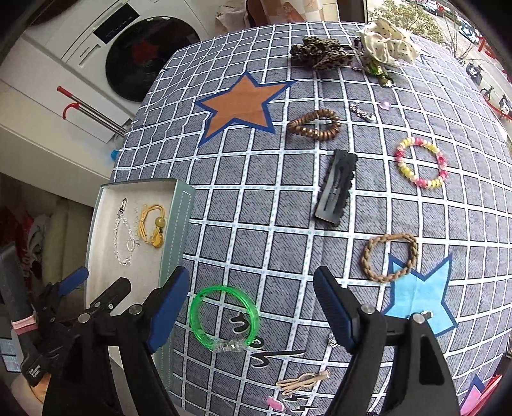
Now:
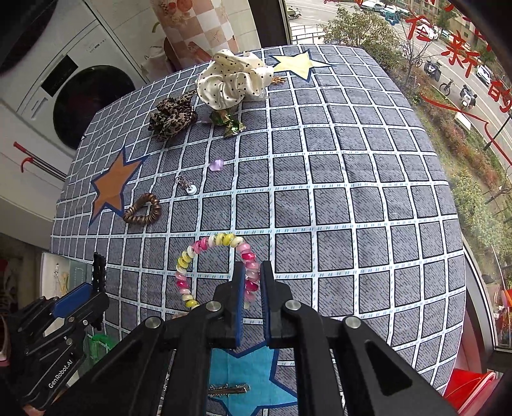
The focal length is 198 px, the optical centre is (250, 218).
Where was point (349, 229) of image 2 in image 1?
[477, 179]
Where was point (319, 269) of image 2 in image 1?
[467, 203]
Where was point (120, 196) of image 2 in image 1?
[262, 112]
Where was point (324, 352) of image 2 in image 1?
on the gripper
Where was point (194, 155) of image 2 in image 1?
[358, 91]
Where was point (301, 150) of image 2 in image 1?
[441, 115]
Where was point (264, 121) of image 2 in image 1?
[408, 84]
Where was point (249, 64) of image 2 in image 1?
[406, 37]
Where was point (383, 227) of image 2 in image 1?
[490, 183]
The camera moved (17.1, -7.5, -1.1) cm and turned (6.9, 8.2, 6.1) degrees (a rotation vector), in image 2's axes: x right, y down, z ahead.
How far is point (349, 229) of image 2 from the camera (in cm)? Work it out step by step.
Same point in image 1: (477, 179)
Lens distortion: too large to triangulate
Depth: about 17.1 cm
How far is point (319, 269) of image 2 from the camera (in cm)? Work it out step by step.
Same point in image 1: (467, 203)
Lens distortion: too large to triangulate
Depth: about 16.9 cm
